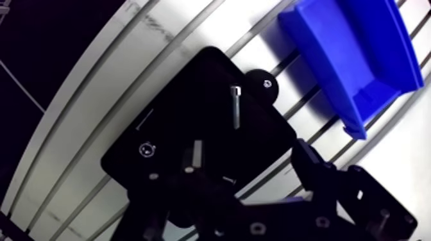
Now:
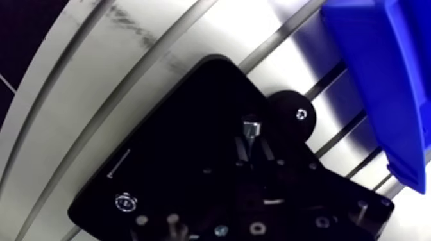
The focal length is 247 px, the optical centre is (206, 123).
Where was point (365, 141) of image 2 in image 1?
[323, 109]
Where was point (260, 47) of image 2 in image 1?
[238, 41]
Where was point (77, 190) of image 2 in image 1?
[109, 145]
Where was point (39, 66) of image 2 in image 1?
[92, 52]
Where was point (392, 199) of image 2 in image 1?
[358, 163]
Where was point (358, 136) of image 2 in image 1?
[316, 105]
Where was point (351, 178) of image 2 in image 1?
[317, 140]
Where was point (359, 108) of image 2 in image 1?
[314, 83]
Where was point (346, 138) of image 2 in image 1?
[306, 106]
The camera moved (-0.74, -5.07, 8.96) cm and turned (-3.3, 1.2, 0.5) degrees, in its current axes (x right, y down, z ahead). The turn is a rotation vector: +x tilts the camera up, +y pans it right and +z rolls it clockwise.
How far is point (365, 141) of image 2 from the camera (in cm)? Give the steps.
Same point in image 1: (323, 109)
Lens distortion: too large to triangulate
Estimated depth ~ 19.0 cm
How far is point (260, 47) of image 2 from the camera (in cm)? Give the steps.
Same point in image 1: (238, 41)
Lens distortion: small
Corrected for the turn = (238, 41) rotated by (3.3, -1.2, -0.5) degrees = (233, 25)
Disparity in x = 233 - 260 = -27 px
Pixels from centre = 233 - 206 = 27 px
Depth = (focal length * move right - pixels from centre * move ahead) / disparity = (247 * (-0.74) - 27 * 8.96) / (-27) = (-182.78 - 241.92) / (-27) = -424.7 / (-27) = 15.7 cm
